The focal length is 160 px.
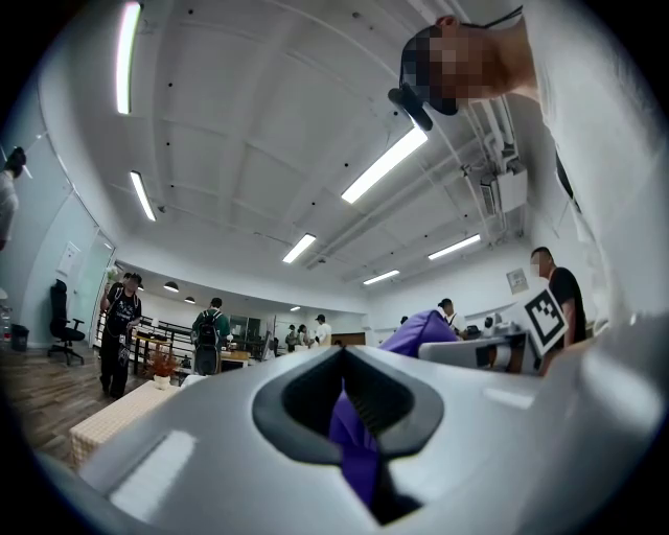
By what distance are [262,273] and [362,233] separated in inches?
111.05

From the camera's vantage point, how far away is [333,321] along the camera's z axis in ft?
19.214

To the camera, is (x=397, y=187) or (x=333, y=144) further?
(x=397, y=187)

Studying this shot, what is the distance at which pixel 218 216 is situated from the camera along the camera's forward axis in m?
3.214

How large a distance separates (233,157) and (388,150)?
7.998 feet

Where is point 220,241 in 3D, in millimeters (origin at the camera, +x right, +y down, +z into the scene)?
(-3098, -669, 3566)

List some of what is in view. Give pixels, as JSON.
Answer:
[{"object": "thin purple strip", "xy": [351, 435]}]

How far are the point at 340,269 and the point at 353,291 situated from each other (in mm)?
1203

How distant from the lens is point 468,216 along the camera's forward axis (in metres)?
2.824

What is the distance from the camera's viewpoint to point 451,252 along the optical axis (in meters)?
3.734

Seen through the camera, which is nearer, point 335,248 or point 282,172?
point 282,172

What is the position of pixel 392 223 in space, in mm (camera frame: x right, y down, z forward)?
(1195, -967, 3272)

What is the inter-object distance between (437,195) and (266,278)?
14.664ft

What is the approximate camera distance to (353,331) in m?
5.924

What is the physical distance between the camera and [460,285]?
12.583 feet

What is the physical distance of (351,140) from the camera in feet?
6.335

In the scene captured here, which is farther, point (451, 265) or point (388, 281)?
point (388, 281)

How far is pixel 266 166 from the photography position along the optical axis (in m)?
2.285
